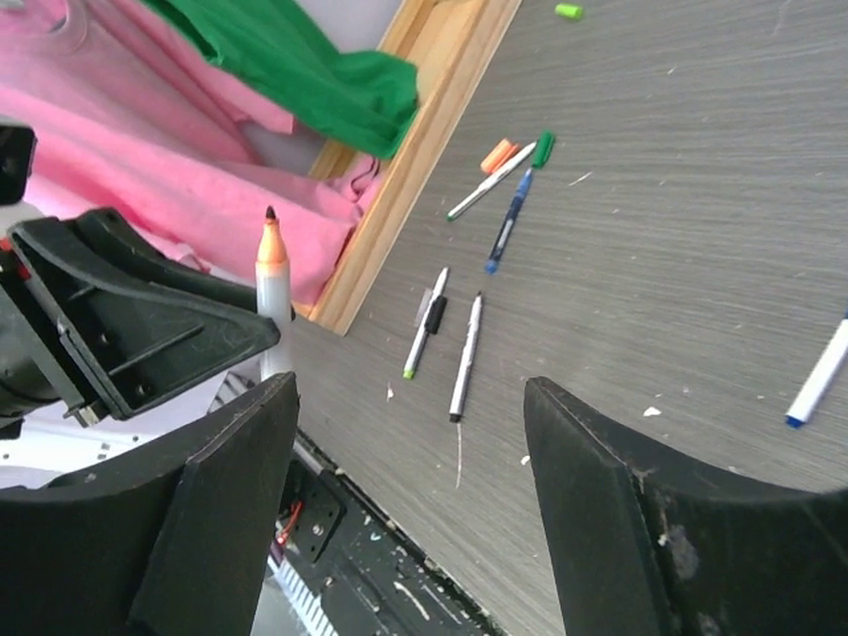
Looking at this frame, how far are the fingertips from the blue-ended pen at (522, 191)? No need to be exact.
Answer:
I estimate 43 centimeters.
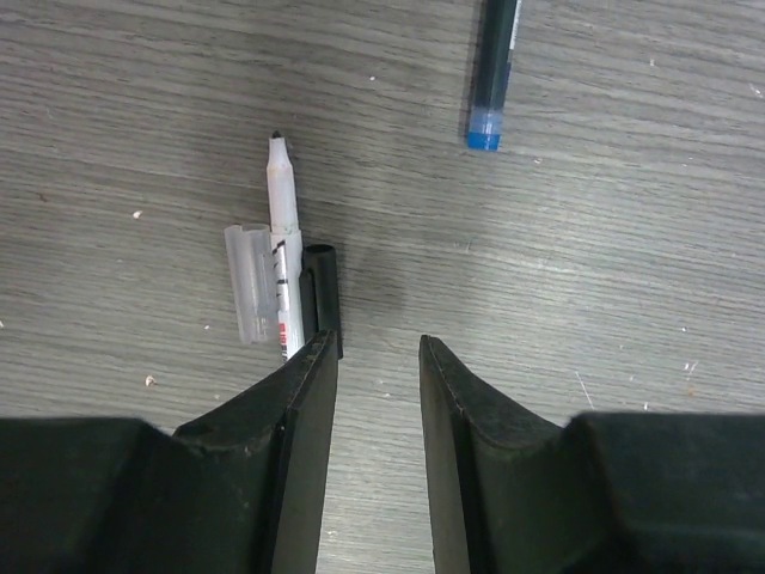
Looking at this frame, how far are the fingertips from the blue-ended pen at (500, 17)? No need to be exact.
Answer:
I estimate 10 centimeters.
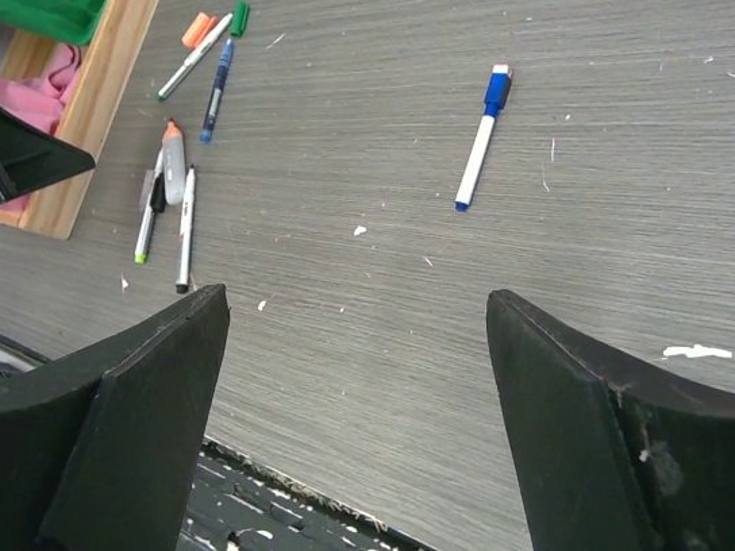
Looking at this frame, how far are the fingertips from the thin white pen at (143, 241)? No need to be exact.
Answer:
I estimate 45 centimeters.
